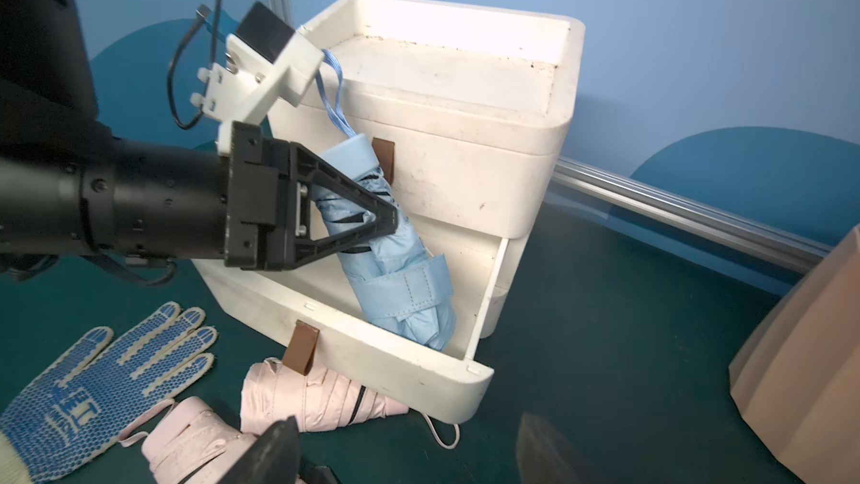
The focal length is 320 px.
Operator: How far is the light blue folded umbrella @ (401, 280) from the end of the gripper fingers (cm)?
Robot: Approximately 17.2cm.
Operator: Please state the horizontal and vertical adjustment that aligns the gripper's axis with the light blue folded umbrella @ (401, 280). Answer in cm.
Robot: 0.1cm left, 4.2cm down.
